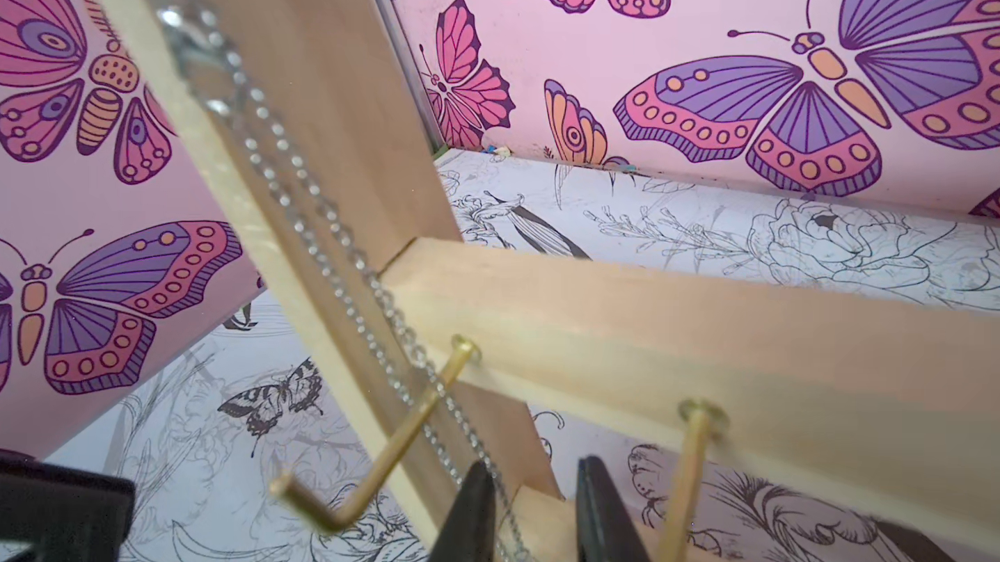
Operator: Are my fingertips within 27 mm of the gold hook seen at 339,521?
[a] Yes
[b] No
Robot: [b] No
